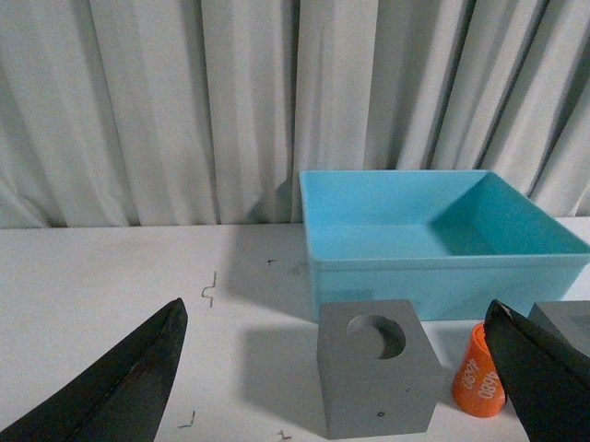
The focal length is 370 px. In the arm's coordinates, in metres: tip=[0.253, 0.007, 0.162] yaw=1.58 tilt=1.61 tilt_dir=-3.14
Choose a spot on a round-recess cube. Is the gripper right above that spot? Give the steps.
Round-recess cube: pixel (377, 379)
Going straight down, the gripper lands: below the picture
Offset right in the picture: about 0.061 m
Offset up in the picture: about 0.112 m
Picture right, in the arm's axes = (cos(yaw), sin(yaw)) = (cos(1.58), sin(1.58)) = (-0.009, 1.000)
Picture up, in the arm's axes = (-sin(yaw), cos(yaw)) = (-1.000, -0.009)
Move = offset right * picture right + offset up * picture up = 0.061 * (-0.009, 1.000) + 0.112 * (-1.000, -0.009) = (-0.113, 0.060) m
New position = tip + move = (0.253, 0.007) + (-0.113, 0.060) = (0.140, 0.067) m
Distance to move = sqrt((-0.113)^2 + 0.060^2) = 0.128 m
Lined up (within 0.02 m)? 0.128 >= 0.02, so no
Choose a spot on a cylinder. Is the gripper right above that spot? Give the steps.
Cylinder: pixel (478, 376)
Going straight down, the gripper lands: below the picture
Offset right in the picture: about 0.158 m
Offset up in the picture: about 0.138 m
Picture right, in the arm's axes = (cos(yaw), sin(yaw)) = (cos(1.58), sin(1.58)) = (-0.009, 1.000)
Picture up, in the arm's axes = (-sin(yaw), cos(yaw)) = (-1.000, -0.009)
Move = offset right * picture right + offset up * picture up = 0.158 * (-0.009, 1.000) + 0.138 * (-1.000, -0.009) = (-0.139, 0.157) m
New position = tip + move = (0.253, 0.007) + (-0.139, 0.157) = (0.114, 0.164) m
Distance to move = sqrt((-0.139)^2 + 0.157^2) = 0.210 m
Lined up (within 0.02 m)? 0.210 >= 0.02, so no
